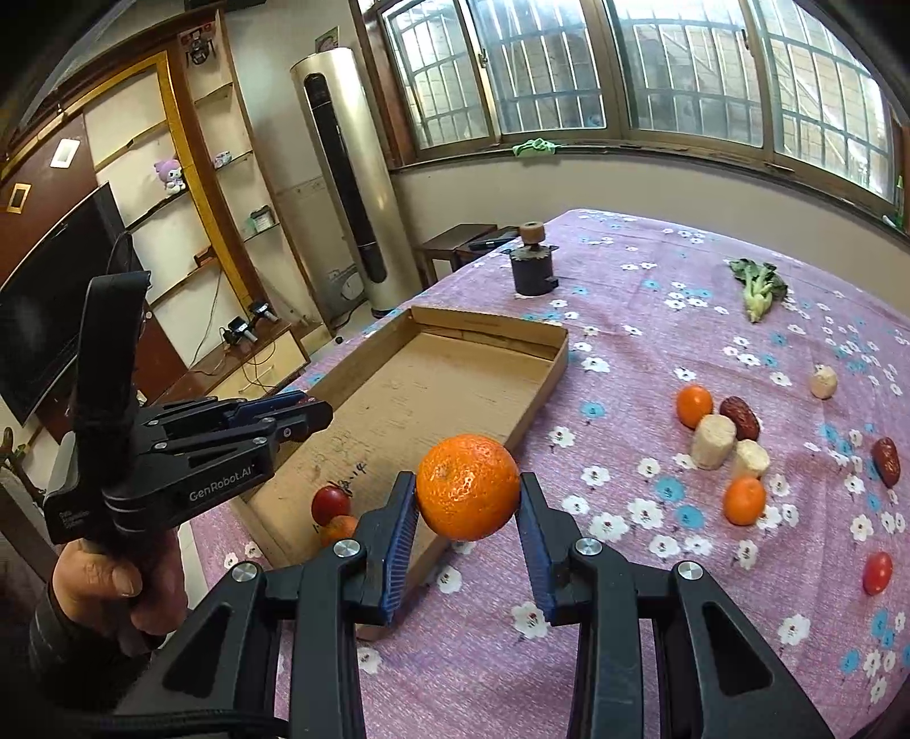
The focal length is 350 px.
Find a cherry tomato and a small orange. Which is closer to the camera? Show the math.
Cherry tomato: at (330, 501), depth ≈ 23.7 cm
Small orange: at (469, 486), depth ≈ 10.1 cm
Compare the depths: 10.1 < 23.7
Answer: small orange
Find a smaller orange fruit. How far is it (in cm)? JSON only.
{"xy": [693, 401], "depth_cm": 23.3}
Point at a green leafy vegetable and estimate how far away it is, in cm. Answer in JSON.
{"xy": [753, 281], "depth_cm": 35.1}
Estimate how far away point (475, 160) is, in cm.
146.6
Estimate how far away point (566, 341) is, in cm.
30.4
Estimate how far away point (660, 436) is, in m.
0.247
